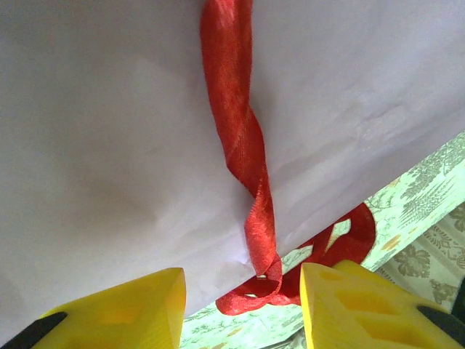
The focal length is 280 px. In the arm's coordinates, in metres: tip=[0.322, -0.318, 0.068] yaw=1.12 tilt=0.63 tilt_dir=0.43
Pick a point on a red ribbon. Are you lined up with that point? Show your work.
Red ribbon: at (227, 18)
Where the gripper would land if it went straight down: (201, 213)
Gap right in the image ≈ 0.016 m
Gap up in the image ≈ 0.068 m
Image right, in the arm's axes = (cos(yaw), sin(yaw)) = (cos(1.12), sin(1.12)) = (0.436, 0.900)
Image up, in the arm's axes = (-sin(yaw), cos(yaw)) = (-0.900, 0.436)
Move = gap right * image right + gap up * image up = 0.016 * (0.436, 0.900) + 0.068 * (-0.900, 0.436) = (-0.054, 0.044) m
Goal = tip + move = (0.322, -0.318) + (-0.054, 0.044) = (0.268, -0.274) m
Distance to move = sqrt((-0.054)^2 + 0.044^2) = 0.070 m
Lined up (within 0.02 m)? 0.070 >= 0.02, so no
